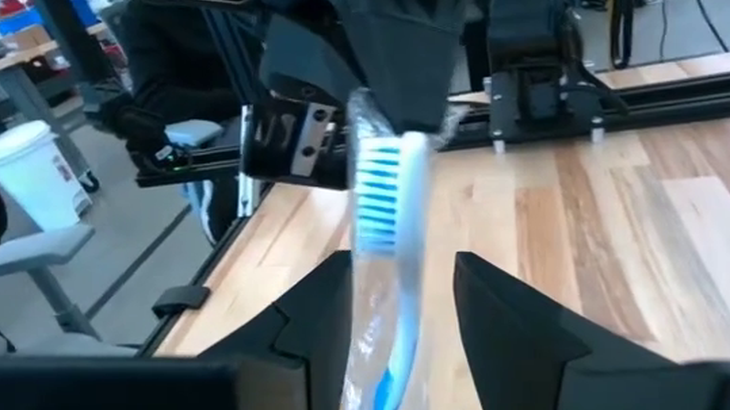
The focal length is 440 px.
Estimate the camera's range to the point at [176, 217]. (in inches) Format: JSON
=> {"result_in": 94.9}
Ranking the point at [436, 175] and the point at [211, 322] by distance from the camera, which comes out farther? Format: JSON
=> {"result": "point at [436, 175]"}
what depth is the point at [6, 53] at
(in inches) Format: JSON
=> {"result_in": 108.7}
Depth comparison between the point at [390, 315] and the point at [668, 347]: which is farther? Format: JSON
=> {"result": "point at [668, 347]"}
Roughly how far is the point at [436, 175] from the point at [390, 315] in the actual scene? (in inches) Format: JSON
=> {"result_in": 16.9}
